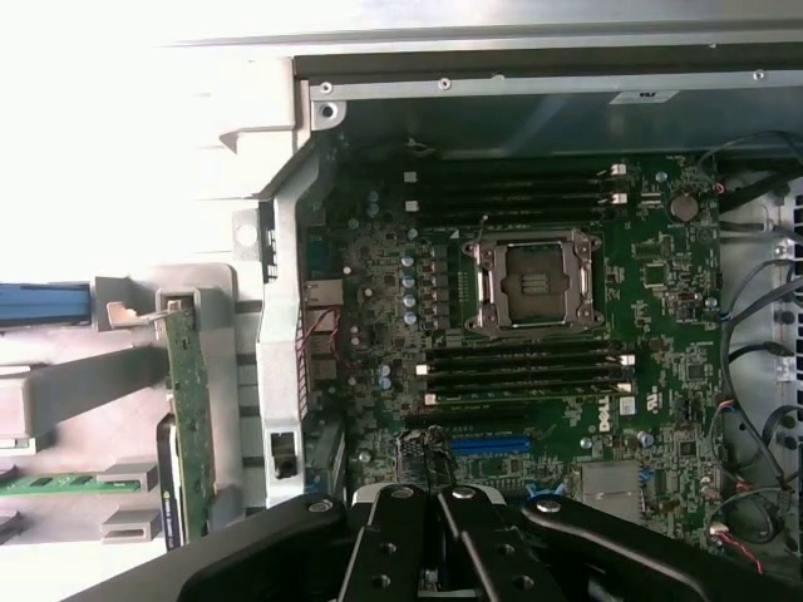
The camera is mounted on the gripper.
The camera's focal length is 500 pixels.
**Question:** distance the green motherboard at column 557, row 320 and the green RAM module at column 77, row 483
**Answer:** About 36.5 cm.

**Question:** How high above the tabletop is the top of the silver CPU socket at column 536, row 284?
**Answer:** It reaches 2.0 cm.

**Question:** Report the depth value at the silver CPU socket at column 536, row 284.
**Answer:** 35.9 cm from the camera.

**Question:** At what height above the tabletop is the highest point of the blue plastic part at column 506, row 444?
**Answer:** It reaches 1.7 cm.

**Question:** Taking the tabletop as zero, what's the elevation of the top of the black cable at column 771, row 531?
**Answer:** It reaches 2.5 cm.

